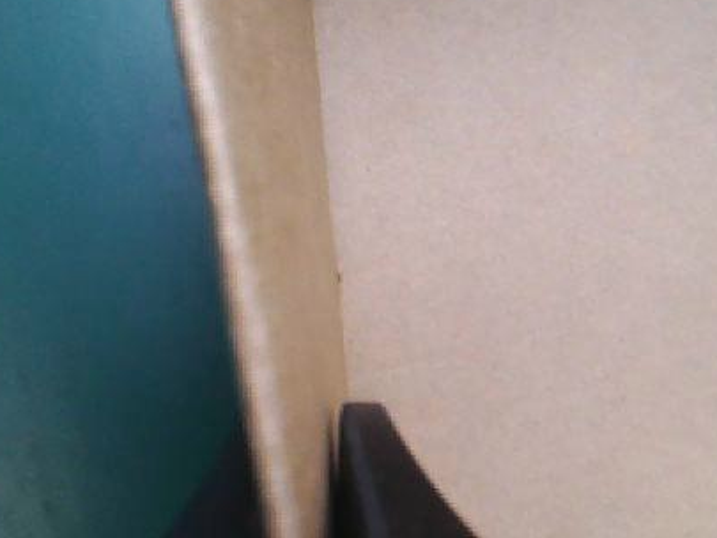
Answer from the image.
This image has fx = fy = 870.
distance from the spot at (x=66, y=103) to the spot at (x=179, y=358), in inches? Leave out the unit.
Answer: 2.2
How far back from the lens is the spot at (x=103, y=452), in inches? Leave out the unit.
Answer: 7.1
Which is nearer in depth, the spot at (x=269, y=535) or the spot at (x=215, y=438)?
Answer: spot at (x=269, y=535)
How far from the camera would you say the spot at (x=4, y=441) is, in inches? Leave out the unit.
Answer: 7.0
Calculate the distance from the spot at (x=215, y=438) to the spot at (x=4, y=441). Use inches. Leave out the unit.
Answer: 1.7
